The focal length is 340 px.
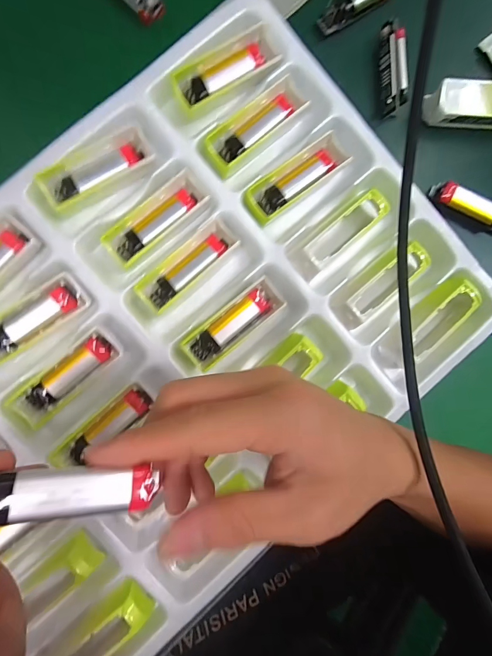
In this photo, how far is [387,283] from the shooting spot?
11.19 inches

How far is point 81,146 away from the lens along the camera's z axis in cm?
24.1

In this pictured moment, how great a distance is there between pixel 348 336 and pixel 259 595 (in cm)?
23.1

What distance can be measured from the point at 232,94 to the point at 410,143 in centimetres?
14.7

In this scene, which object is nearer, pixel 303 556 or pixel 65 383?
pixel 65 383

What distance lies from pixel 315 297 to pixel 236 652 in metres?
0.27

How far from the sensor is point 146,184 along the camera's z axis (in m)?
0.25

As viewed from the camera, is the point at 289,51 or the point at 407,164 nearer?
the point at 407,164

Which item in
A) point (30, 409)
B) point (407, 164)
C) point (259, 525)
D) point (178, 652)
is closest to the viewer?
point (259, 525)

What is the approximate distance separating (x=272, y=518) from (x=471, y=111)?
321 millimetres

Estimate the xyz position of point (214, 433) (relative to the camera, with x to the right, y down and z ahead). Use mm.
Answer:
(-12, 41, 133)

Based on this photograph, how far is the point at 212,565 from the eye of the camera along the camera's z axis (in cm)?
25.7

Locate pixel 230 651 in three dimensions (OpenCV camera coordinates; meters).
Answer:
(-0.012, 0.241, 0.255)

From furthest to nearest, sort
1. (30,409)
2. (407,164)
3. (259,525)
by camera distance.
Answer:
(30,409) → (407,164) → (259,525)

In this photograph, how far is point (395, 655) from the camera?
0.19m

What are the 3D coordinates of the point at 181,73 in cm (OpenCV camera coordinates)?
(-4.6, -18.1, 24.4)

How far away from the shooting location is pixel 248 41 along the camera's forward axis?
250mm

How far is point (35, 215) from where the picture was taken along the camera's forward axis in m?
0.24

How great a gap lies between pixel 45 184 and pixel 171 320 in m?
0.13

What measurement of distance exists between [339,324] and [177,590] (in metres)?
0.23

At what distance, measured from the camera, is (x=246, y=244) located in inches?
10.34

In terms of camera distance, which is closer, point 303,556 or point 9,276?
point 9,276

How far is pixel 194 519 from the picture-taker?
128 mm
